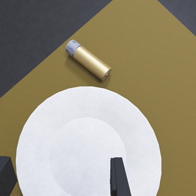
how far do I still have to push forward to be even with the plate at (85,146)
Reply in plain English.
Moving straight along its axis, the tool tip reaches the level of the plate at (85,146) after 0.109 meters.
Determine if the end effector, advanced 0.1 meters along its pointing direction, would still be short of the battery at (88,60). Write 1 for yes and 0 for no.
1
